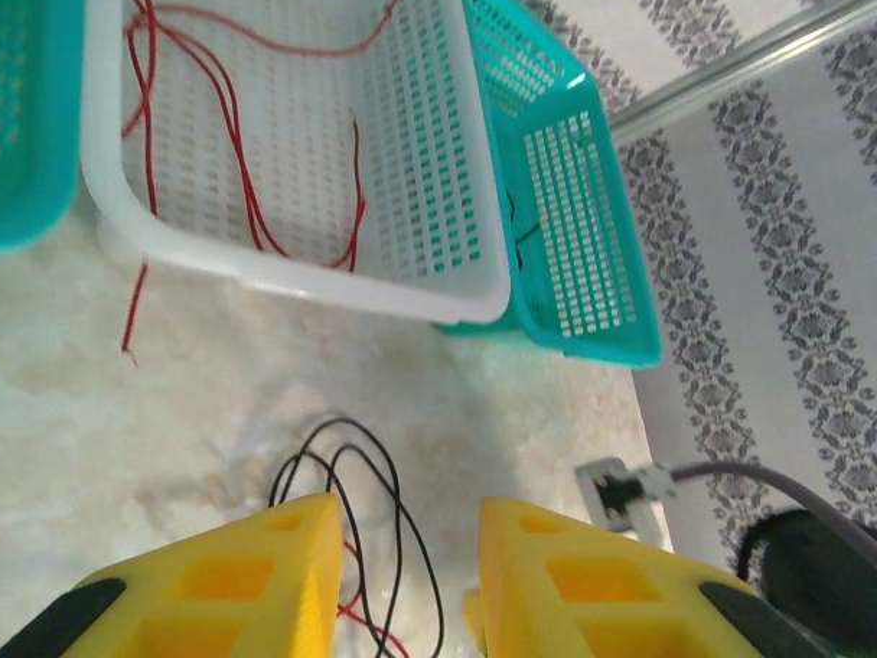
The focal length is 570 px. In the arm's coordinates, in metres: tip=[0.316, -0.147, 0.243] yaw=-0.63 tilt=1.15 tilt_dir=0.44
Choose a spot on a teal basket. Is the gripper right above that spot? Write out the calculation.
Teal basket: at (19, 15)
Where the gripper would land: (9, 567)
Error right in the image ≈ -0.074 m
Error up in the image ≈ 0.185 m
Image right, in the arm's axes = (cos(yaw), sin(yaw)) = (cos(-0.63), sin(-0.63)) = (0.808, -0.589)
Image up, in the arm's axes = (-sin(yaw), cos(yaw)) = (0.589, 0.808)
Move = error right × image right + error up × image up = -0.074 × (0.808, -0.589) + 0.185 × (0.589, 0.808) = (0.049, 0.193) m
Target = tip + move = (0.316, -0.147) + (0.049, 0.193) = (0.365, 0.046) m
Distance to move = √(0.049² + 0.193²) = 0.199 m
Lined up (within 0.02 m)? 0.199 ≥ 0.02, so no
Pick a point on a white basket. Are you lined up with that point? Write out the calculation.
White basket: at (433, 261)
Where the gripper would land: (9, 567)
Error right in the image ≈ 0.189 m
Error up in the image ≈ 0.206 m
Image right, in the arm's axes = (cos(yaw), sin(yaw)) = (cos(-0.63), sin(-0.63)) = (0.808, -0.589)
Image up, in the arm's axes = (-sin(yaw), cos(yaw)) = (0.589, 0.808)
Move = error right × image right + error up × image up = 0.189 × (0.808, -0.589) + 0.206 × (0.589, 0.808) = (0.274, 0.055) m
Target = tip + move = (0.316, -0.147) + (0.274, 0.055) = (0.590, -0.092) m
Distance to move = √(0.274² + 0.055²) = 0.279 m
Lined up (within 0.02 m)? 0.279 ≥ 0.02, so no
